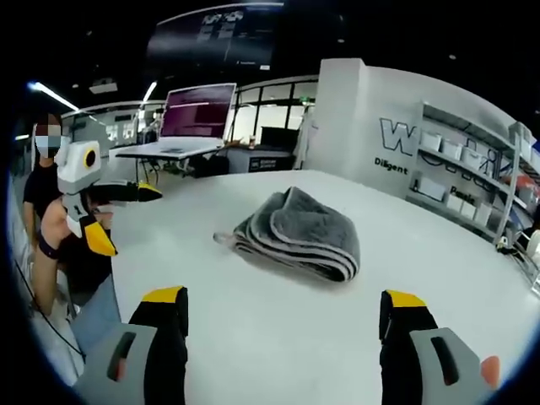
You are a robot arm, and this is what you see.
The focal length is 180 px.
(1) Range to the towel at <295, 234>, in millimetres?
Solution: Somewhere near 249 millimetres.
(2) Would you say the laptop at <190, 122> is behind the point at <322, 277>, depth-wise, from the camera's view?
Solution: yes
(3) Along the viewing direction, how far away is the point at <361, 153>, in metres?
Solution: It's about 2.490 metres away.
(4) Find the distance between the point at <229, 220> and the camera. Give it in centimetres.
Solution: It's roughly 36.5 centimetres from the lens.
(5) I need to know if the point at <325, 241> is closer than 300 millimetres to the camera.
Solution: yes
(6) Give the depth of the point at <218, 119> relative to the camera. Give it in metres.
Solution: 0.564 metres from the camera.
